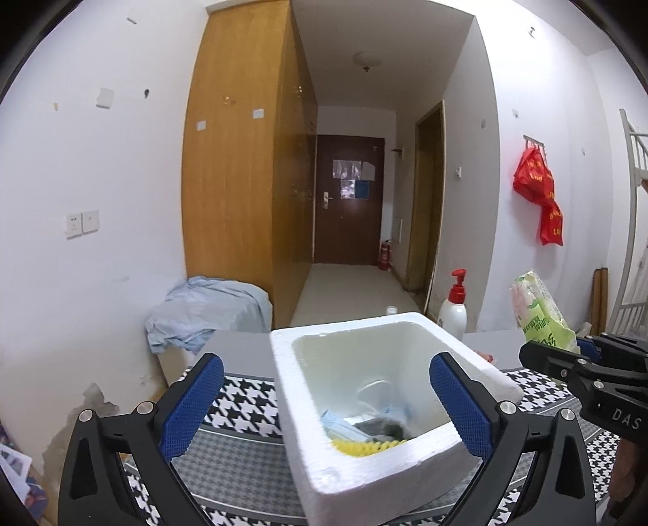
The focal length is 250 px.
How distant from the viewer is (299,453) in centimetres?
11.6

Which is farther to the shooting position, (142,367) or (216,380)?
(142,367)

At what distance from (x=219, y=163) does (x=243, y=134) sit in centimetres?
21.6

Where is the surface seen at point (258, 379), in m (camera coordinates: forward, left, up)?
(0.395, 0.116, -0.169)

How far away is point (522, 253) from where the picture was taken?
1183 mm

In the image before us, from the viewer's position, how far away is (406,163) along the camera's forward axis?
112.77 inches

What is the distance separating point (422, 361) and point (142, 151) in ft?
4.48

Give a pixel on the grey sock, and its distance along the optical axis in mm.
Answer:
(382, 427), 218 mm

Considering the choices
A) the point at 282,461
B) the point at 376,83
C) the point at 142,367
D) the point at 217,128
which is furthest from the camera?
the point at 376,83

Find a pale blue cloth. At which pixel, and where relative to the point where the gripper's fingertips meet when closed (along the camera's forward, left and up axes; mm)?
[206, 311], offset (993, 586, -114)

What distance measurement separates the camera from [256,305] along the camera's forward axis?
51.14 inches

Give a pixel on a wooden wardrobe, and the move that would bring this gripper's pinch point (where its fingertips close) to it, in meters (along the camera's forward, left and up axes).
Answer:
(239, 174), offset (1.107, 0.483, 0.630)

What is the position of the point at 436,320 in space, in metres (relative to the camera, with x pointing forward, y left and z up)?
(1.997, -0.956, -0.339)

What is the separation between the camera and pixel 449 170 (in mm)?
1710

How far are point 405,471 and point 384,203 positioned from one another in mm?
3908

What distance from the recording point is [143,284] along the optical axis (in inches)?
39.51

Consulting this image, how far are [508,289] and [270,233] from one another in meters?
1.49

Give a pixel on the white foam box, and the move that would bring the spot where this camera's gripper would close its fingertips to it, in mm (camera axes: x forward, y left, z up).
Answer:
(357, 470), offset (-28, -16, -65)

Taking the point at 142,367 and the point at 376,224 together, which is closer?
the point at 142,367

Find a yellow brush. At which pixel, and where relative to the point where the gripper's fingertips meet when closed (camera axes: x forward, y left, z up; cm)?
(365, 447), offset (1.3, -2.8, -8.1)

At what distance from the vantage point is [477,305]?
4.485 feet

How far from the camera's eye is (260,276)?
1.43 meters
